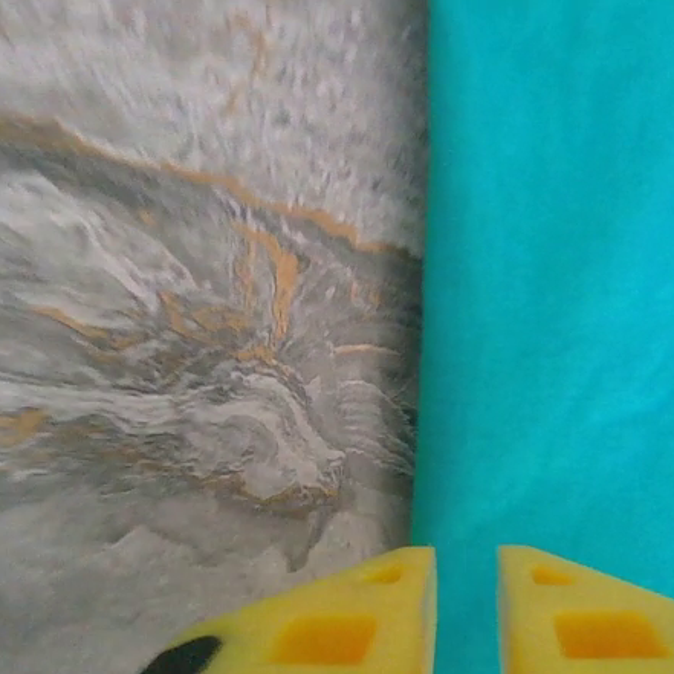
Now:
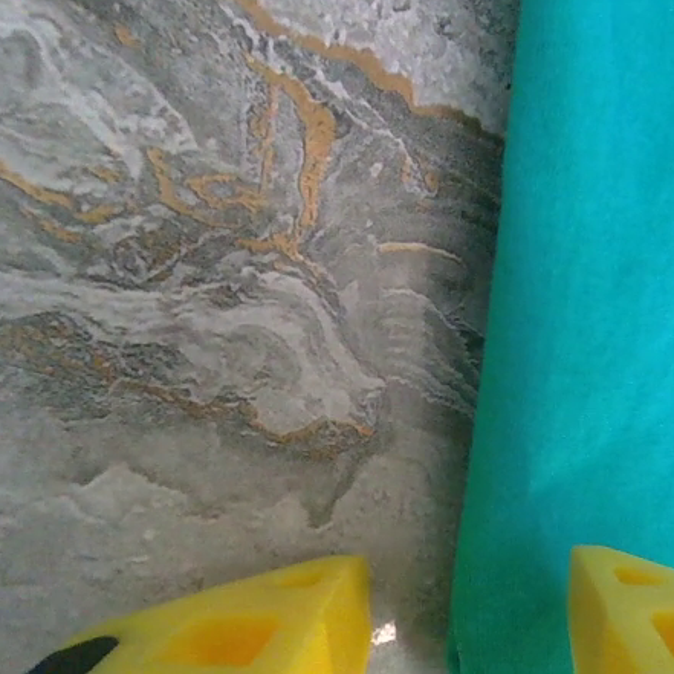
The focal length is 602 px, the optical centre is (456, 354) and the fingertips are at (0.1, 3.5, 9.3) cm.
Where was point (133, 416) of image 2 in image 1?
[151, 489]
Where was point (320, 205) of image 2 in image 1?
[288, 322]
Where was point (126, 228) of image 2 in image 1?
[146, 350]
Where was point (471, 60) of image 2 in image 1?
[400, 207]
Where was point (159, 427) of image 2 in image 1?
[171, 496]
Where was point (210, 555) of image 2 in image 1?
[211, 596]
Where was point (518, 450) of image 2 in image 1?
[448, 500]
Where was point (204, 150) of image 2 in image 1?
[202, 290]
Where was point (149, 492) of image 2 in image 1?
[162, 548]
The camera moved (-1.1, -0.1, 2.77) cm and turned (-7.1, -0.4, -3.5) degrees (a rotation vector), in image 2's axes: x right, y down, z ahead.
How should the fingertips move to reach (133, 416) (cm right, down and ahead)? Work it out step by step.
In image 1: (151, 489)
Lens distortion: small
Without the rotation = (151, 489) rotated by (7.1, 0.4, 3.5) degrees = (156, 394)
Parallax in x = 156 - 133 = 23 px
Pixels from centre = 156 - 456 = -300 px
Depth = (focal length · move right - pixels from centre · move ahead) / parallax = (602 · (-1.1) - (-300) · 2.77) / 23 = (-662.2 - (-831)) / 23 = 168.8 / 23 = 7.3 cm
Right of the camera = (x - centre x) · depth / focal length = (133 - 456) · 7.3 / 602 = -3.9 cm
Down from the camera = (y - centre y) · depth / focal length = (416 - 354) · 7.3 / 602 = 0.8 cm
Offset = (right, down, depth) - fingertips = (-3.9, 0.8, 7.3) - (0.1, 3.5, 9.3) = (-4.0, -2.7, -2.0) cm
Between the fingers? no
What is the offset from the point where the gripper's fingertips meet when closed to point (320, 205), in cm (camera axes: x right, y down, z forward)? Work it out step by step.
In image 1: (288, 322)
Lens distortion: small
Without the rotation = (288, 322) rotated by (7.1, 0.4, 3.5) degrees = (295, 236)
Parallax in y = 236 - 205 = 31 px
Pixels from centre = 236 - 354 = -118 px
Depth = (focal length · move down - pixels from centre · move ahead) / parallax = (602 · (-0.1) - (-118) · 2.77) / 31 = (-60.2 - (-326.86)) / 31 = 266.66 / 31 = 8.6 cm
Right of the camera = (x - centre x) · depth / focal length = (320 - 456) · 8.6 / 602 = -1.9 cm
Down from the camera = (y - centre y) · depth / focal length = (205 - 354) · 8.6 / 602 = -2.1 cm
Offset = (right, down, depth) - fingertips = (-1.9, -2.1, 8.6) - (0.1, 3.5, 9.3) = (-2.0, -5.6, -0.7) cm
Between the fingers? no
